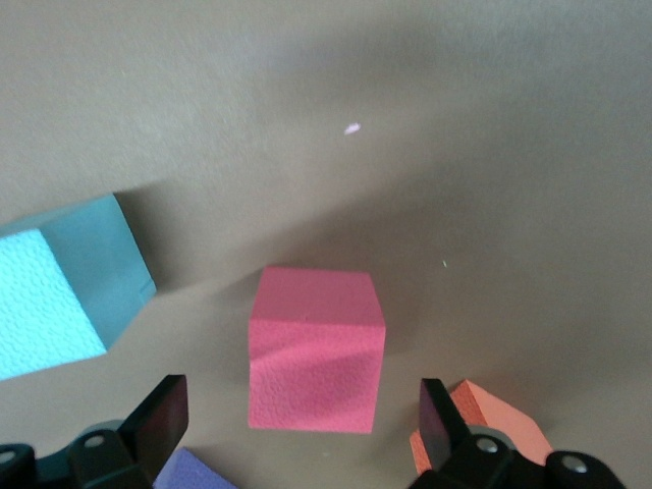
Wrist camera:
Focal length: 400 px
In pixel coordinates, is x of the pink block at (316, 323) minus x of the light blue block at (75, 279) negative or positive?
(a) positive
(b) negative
a
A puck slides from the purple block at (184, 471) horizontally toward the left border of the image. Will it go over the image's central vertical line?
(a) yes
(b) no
b
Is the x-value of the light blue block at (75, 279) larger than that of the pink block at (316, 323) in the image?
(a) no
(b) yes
a
